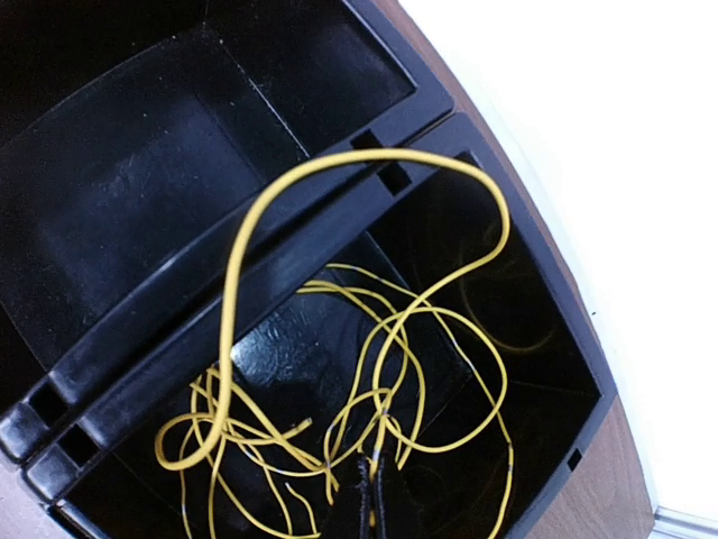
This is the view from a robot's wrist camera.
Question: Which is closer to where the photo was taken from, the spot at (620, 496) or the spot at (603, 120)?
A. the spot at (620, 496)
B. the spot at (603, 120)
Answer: B.

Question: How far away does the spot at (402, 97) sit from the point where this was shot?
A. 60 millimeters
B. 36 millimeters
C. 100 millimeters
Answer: C.

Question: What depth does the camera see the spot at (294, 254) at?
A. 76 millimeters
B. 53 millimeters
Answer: A.

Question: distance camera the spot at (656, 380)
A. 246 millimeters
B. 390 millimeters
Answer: A.

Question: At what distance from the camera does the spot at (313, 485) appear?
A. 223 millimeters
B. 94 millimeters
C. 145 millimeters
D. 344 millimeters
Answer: C.

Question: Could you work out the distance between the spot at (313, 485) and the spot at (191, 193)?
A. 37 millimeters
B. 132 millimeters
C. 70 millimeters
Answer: B.

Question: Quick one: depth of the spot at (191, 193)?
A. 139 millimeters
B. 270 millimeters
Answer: A.

